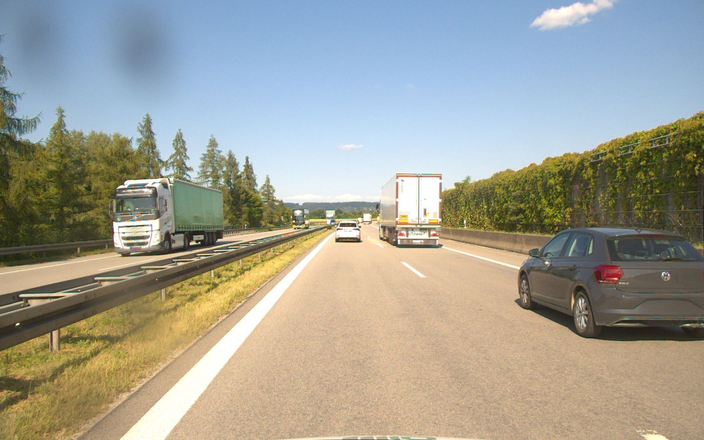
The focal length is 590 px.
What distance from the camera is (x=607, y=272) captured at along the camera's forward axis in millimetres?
7307

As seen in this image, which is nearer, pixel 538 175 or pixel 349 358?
pixel 349 358

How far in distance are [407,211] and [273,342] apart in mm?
26028

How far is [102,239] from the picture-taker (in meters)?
43.5

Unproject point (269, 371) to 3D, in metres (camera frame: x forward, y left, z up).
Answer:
(5.93, 0.88, -1.48)

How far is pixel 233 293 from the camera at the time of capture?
1150cm

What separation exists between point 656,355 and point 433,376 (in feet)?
9.43

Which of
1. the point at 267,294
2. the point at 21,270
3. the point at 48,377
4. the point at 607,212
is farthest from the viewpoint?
the point at 607,212

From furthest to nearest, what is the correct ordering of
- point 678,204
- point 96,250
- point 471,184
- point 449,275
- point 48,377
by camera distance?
point 471,184
point 96,250
point 678,204
point 449,275
point 48,377

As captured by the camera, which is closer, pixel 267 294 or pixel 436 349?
pixel 436 349

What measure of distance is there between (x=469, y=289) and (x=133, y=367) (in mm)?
8626

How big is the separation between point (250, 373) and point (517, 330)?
4.09 meters

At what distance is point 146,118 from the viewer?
58.2 m

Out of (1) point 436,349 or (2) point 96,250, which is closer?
(1) point 436,349

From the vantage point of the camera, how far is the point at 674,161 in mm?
18958

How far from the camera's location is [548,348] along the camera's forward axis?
23.2 feet

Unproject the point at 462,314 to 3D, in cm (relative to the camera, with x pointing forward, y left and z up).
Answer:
(962, -170, -152)

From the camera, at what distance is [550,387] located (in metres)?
5.53

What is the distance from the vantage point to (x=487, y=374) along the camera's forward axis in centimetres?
584

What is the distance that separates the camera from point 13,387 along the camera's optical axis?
527cm

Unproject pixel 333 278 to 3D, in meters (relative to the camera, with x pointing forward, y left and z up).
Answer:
(15.63, 0.63, -1.55)

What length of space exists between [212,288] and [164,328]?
469 centimetres

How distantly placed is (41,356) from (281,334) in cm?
283
